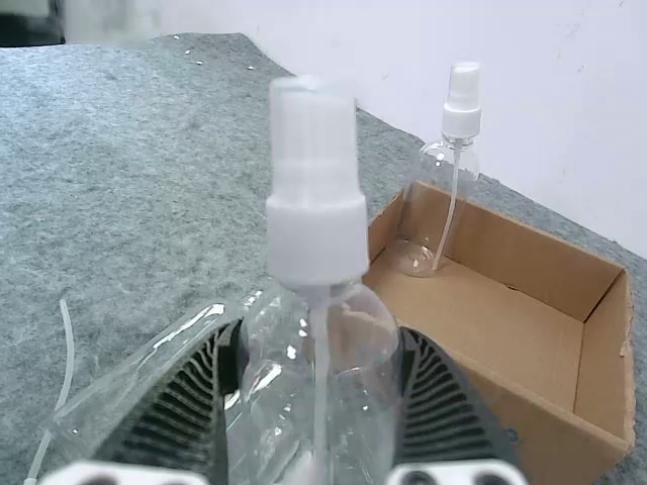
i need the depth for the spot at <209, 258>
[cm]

Estimated at 31.6 cm.

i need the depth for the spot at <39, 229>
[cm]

Estimated at 30.7 cm.

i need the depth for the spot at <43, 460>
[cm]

Estimated at 19.7 cm.

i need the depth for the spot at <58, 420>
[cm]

Estimated at 21.1 cm.

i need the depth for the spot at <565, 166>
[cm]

Estimated at 44.1 cm.

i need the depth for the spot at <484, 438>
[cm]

Estimated at 8.2 cm.

